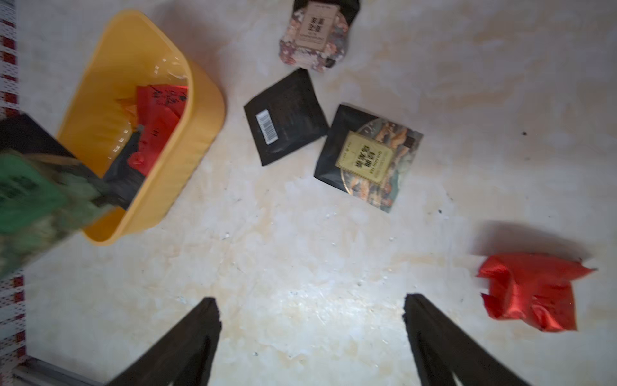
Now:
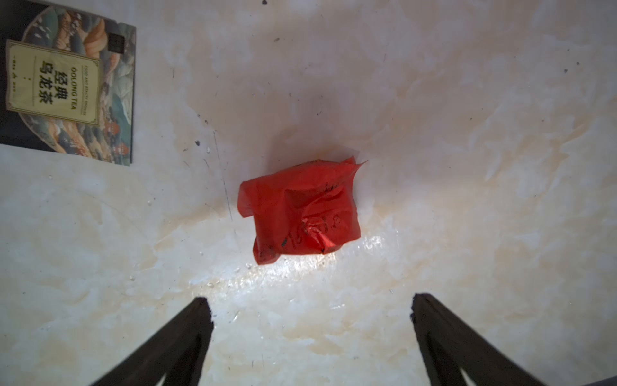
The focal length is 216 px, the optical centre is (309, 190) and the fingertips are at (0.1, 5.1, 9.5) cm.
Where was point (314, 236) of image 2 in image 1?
[538, 313]
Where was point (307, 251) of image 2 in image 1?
[530, 322]
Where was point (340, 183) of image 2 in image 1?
[568, 279]
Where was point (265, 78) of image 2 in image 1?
[509, 182]
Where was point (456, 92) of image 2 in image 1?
out of view
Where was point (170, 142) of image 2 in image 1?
[420, 206]
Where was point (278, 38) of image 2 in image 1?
[528, 158]
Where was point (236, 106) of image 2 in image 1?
[478, 195]
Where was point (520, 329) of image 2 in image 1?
out of view
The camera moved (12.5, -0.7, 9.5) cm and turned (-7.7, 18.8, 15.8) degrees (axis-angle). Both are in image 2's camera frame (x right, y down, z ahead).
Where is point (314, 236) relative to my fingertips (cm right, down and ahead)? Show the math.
In image 1: (538, 313)
Lens distortion: small
Without the rotation = (538, 313) rotated by (7.7, -18.8, -15.8) degrees = (432, 214)
Disparity in x = 432 − 314 = 118 px
Pixels from centre = 432 − 309 = 123 px
Depth = (focal length × move right − pixels from centre × move ahead) / disparity = (216 × 12.5 − 123 × 9.5) / 118 = (2700 − 1168.5) / 118 = 1531.5 / 118 = 13.0 cm
Right of the camera ≈ 0.3 cm
Down from the camera ≈ 2.6 cm
From the fingertips = (right, down, depth) − fingertips = (0.3, 2.6, 13.0) − (0.1, 5.1, 9.5) = (0.2, -2.5, 3.5) cm
Is that point where the fingertips would close? no
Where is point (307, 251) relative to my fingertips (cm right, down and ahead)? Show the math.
In image 1: (530, 322)
Lens distortion: small
Without the rotation = (530, 322) rotated by (7.7, -18.8, -15.8) degrees = (428, 222)
Disparity in x = 428 − 307 = 121 px
Pixels from centre = 428 − 309 = 119 px
Depth = (focal length × move right − pixels from centre × move ahead) / disparity = (216 × 12.5 − 119 × 9.5) / 121 = (2700 − 1130.5) / 121 = 1569.5 / 121 = 13.0 cm
Right of the camera ≈ -0.1 cm
Down from the camera ≈ 3.4 cm
From the fingertips = (right, down, depth) − fingertips = (-0.1, 3.4, 13.0) − (0.1, 5.1, 9.5) = (-0.2, -1.7, 3.5) cm
Is that point where the fingertips would close? no
